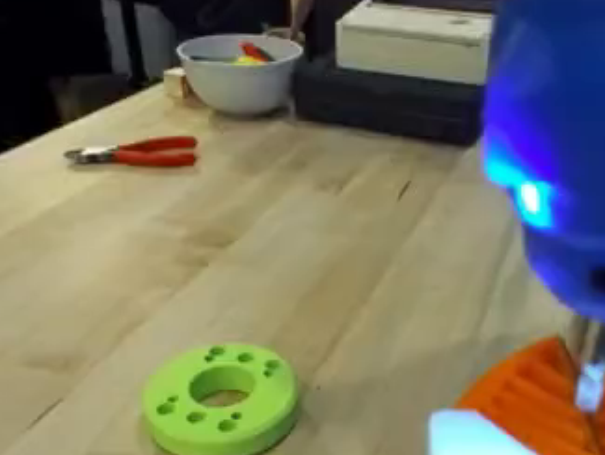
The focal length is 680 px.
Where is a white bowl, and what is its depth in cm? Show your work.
Position in the image: (242, 90)
Endpoints: (187, 74), (291, 74)
Apparent size = 291 - 187 = 104 px
True size ≈ 12.2 cm
Depth = focal length · true size / apparent size = 680 · 12.2 / 104 = 79.8 cm
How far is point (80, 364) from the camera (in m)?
0.439
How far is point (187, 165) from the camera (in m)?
0.716
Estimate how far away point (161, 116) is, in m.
0.839
